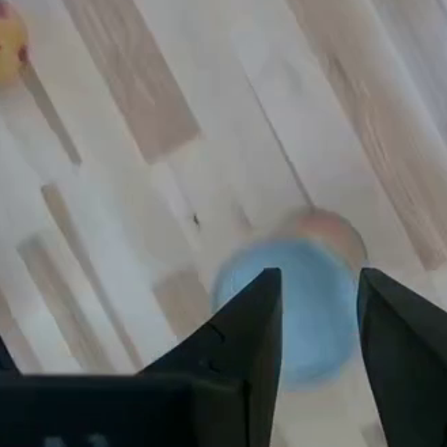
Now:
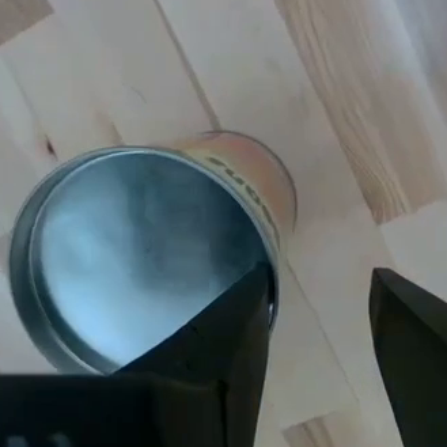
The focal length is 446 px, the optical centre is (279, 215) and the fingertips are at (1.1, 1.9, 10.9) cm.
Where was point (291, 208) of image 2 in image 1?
[363, 258]
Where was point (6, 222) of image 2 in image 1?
[166, 270]
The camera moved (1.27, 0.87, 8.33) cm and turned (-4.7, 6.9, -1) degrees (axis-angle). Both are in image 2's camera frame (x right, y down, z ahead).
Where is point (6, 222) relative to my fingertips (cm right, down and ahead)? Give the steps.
In image 1: (166, 270)
Lens distortion: small
With the camera's turn undone = (166, 270) rotated by (4.7, -6.9, 1) degrees = (107, 232)
Disparity in x = 107 - 6 = 101 px
Pixels from centre = 107 - 279 = -172 px
Depth = (focal length · move right - pixels from centre · move ahead) / disparity = (446 · 1.27 - (-172) · 8.33) / 101 = (566.42 - (-1432.76)) / 101 = 1999.18 / 101 = 19.8 cm
Right of the camera ≈ -12.3 cm
Down from the camera ≈ 0.3 cm
Offset = (right, down, depth) - fingertips = (-12.3, 0.3, 19.8) - (1.1, 1.9, 10.9) = (-13.4, -1.6, 8.9) cm
Would closing now pinch that exact spot? no
